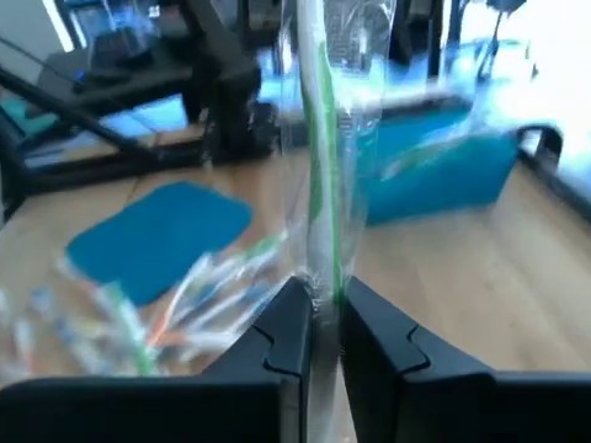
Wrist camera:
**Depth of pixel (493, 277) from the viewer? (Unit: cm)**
38cm

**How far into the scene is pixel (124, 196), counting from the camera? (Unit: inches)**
23in

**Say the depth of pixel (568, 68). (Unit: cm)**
287cm

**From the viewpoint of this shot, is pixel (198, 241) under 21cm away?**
nope

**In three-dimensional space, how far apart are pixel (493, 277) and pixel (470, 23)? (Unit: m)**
3.33m

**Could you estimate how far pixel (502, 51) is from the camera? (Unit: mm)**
3096mm

